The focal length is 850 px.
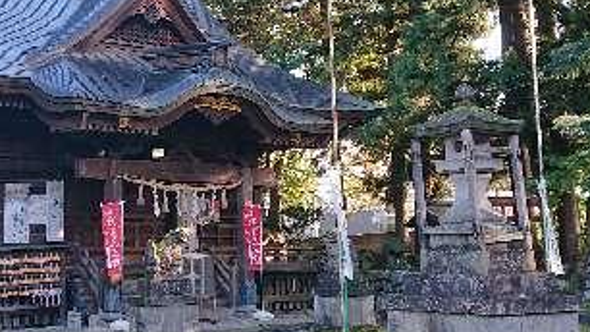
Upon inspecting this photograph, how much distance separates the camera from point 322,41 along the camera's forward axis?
25211mm

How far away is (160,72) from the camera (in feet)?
61.3

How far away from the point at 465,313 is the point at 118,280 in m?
9.35

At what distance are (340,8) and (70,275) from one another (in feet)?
37.9

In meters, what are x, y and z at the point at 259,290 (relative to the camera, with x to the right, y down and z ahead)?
(-0.82, 2.80, 19.31)

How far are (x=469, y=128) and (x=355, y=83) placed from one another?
19008 millimetres

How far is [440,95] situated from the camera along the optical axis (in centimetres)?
2126

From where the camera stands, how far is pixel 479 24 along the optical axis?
22668 millimetres

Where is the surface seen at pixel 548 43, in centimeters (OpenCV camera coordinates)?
(590, -290, 2096)

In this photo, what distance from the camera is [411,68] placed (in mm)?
21547

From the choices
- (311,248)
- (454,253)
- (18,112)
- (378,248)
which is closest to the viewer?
(454,253)

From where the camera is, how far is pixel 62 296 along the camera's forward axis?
55.1 ft

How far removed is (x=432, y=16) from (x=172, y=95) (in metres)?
7.90

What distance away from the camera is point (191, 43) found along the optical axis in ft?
66.0

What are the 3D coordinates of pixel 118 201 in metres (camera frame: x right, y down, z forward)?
(-3.44, 0.70, 16.35)

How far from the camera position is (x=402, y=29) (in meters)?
22.9

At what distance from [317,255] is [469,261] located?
38.5 feet

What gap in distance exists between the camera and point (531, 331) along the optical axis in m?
8.46

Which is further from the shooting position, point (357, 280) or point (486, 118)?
point (357, 280)

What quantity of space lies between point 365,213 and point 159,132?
25473 millimetres

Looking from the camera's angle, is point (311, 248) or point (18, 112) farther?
point (311, 248)

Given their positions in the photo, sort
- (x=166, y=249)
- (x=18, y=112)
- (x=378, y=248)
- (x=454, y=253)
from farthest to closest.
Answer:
(x=378, y=248) > (x=18, y=112) > (x=166, y=249) > (x=454, y=253)

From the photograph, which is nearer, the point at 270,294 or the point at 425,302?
the point at 425,302
